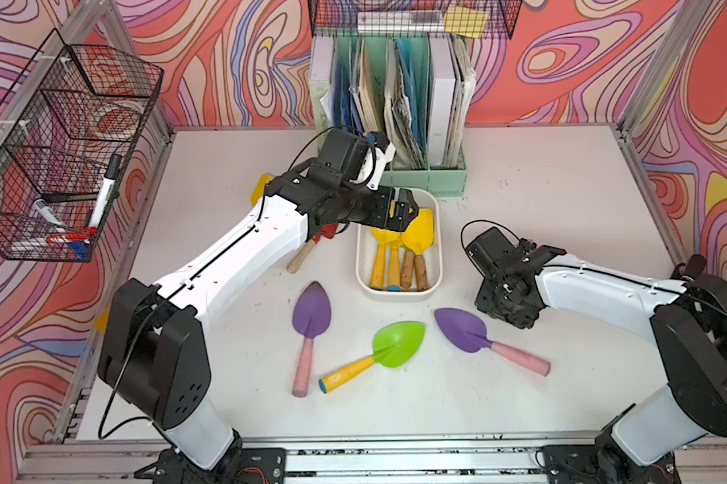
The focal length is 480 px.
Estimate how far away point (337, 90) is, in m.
0.968
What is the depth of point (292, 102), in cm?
121.6
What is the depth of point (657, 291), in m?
0.515
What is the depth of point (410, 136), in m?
1.014
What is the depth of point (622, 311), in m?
0.534
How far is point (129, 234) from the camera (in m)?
1.087
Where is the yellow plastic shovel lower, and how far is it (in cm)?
(378, 268), 96.0 cm
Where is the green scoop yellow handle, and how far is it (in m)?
(394, 346), 0.880 m
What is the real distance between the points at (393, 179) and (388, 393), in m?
0.420
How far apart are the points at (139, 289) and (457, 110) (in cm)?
70.0
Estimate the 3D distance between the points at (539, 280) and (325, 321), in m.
0.431
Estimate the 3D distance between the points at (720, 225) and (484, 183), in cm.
45.8
